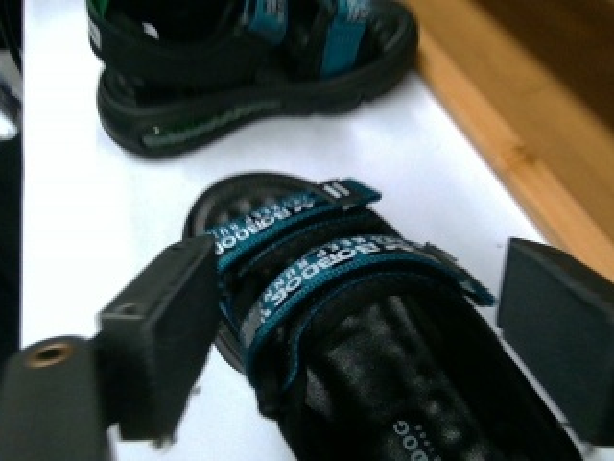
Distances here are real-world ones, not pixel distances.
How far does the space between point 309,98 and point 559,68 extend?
0.529 feet

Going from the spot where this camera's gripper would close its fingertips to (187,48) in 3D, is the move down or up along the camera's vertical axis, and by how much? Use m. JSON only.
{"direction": "up", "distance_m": 0.091}

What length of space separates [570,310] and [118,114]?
0.732 feet

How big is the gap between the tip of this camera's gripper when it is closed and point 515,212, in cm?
13.7

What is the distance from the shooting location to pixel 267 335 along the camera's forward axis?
93mm

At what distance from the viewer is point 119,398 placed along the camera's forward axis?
6.7 cm

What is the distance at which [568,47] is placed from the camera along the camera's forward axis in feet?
0.880

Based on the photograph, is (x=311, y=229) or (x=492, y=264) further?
(x=492, y=264)

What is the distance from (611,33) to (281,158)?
0.787 feet

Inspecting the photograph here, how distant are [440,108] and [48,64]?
269 millimetres

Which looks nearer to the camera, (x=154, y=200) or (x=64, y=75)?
(x=154, y=200)

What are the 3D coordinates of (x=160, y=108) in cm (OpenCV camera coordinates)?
(-7.7, -6.4, 22.0)

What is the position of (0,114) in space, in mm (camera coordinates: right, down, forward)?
(-717, -272, 989)

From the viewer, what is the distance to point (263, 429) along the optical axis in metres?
0.164

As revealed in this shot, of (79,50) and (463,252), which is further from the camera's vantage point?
(79,50)

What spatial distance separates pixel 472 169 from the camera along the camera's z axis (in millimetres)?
225

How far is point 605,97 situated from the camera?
242mm

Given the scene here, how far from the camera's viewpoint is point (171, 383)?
0.071 meters

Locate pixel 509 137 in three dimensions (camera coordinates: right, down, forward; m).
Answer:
(0.111, -0.051, 0.224)

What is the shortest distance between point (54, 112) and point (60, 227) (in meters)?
0.094

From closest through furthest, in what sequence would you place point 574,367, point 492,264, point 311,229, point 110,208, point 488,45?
point 574,367 < point 311,229 < point 492,264 < point 110,208 < point 488,45

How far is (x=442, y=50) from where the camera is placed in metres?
0.267

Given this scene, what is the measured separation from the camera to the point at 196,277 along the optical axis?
0.083 metres

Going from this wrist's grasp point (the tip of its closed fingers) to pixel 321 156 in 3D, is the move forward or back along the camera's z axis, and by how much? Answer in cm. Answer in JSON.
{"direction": "forward", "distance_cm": 12.5}

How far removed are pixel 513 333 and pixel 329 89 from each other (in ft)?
0.589

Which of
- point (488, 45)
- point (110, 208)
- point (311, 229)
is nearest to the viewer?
point (311, 229)

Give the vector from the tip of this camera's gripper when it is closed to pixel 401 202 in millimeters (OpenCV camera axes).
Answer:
(38, -21, 105)
